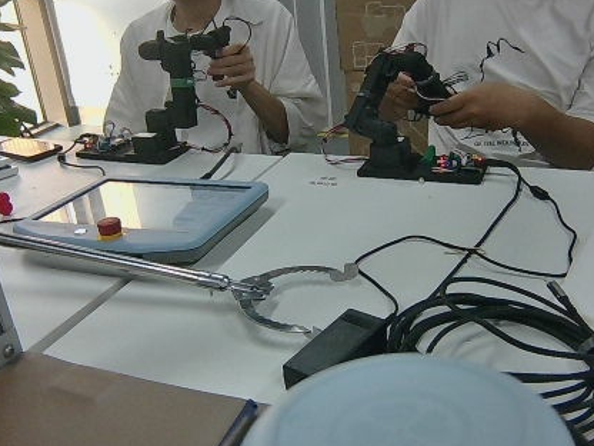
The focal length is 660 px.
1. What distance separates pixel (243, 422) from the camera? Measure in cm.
46.7 cm
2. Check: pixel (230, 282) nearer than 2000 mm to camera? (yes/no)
yes
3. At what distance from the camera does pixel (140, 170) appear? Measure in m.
1.169 m
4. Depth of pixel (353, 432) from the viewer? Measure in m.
0.118 m
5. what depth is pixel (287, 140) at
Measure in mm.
1518 mm
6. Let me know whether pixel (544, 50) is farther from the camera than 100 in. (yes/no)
no
